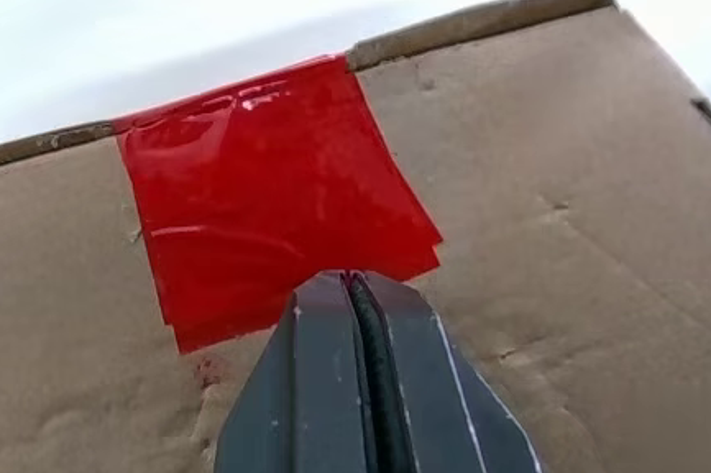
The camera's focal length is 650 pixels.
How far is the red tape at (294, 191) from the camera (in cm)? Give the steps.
Real size: about 4.7 cm
Edges: (145, 240), (392, 160)
Apparent size = sqrt((392 - 145)^2 + (240 - 160)^2) = 260 px
Depth = focal length * real size / apparent size = 650 * 4.7 / 260 = 11.8 cm
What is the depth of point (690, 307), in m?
0.10
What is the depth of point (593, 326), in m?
0.10
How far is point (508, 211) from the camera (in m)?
0.11
